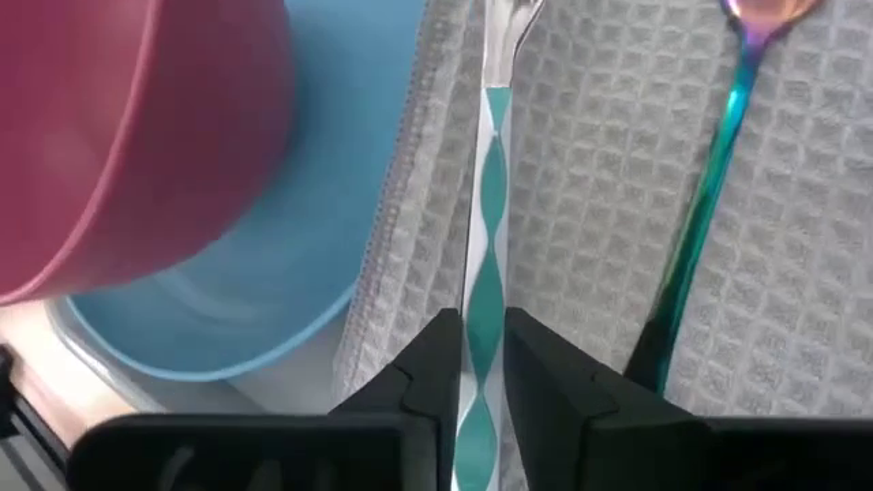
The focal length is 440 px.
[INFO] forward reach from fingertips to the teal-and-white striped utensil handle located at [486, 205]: 0.5 cm
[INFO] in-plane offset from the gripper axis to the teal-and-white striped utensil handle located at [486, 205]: 0.1 cm to the right / 2.9 cm up
